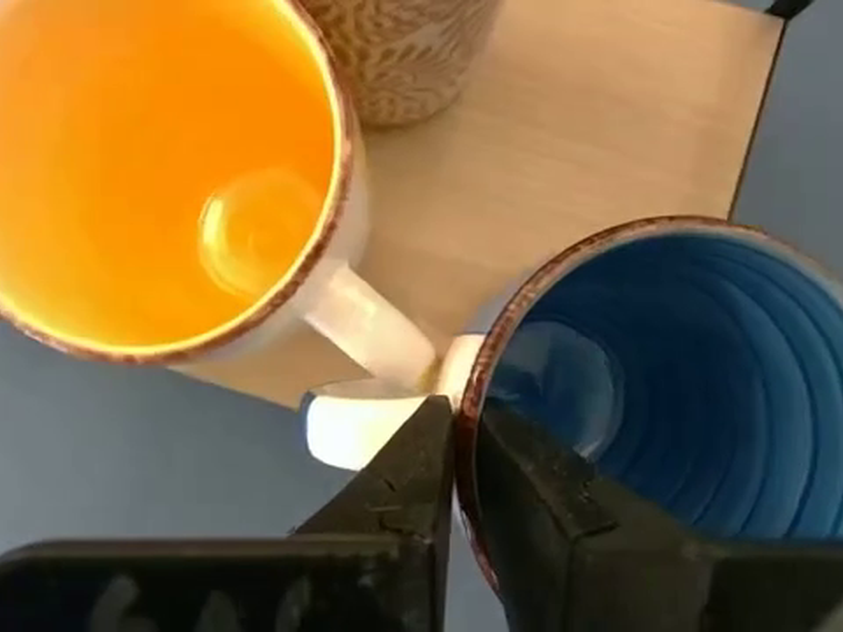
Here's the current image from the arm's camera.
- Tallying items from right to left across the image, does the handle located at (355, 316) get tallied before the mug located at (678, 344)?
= no
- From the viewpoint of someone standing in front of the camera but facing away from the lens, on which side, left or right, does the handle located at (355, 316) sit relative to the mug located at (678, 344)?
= left
